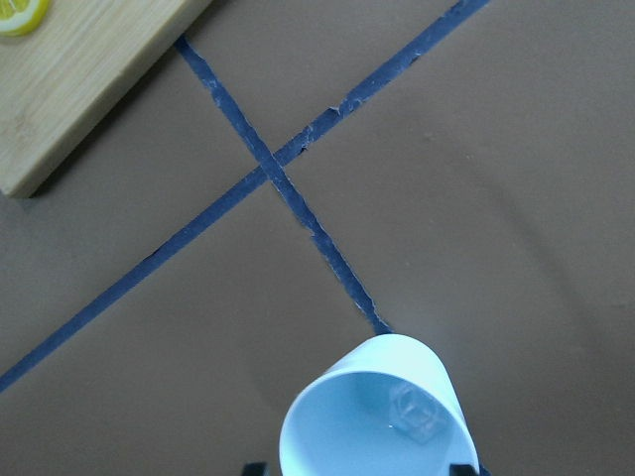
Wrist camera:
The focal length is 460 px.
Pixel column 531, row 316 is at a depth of 23.6 cm.
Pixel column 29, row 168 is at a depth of 29.4 cm.
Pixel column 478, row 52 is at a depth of 23.3 cm.
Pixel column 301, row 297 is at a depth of 26.8 cm.
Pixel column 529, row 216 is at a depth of 23.3 cm.
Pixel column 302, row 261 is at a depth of 26.6 cm.
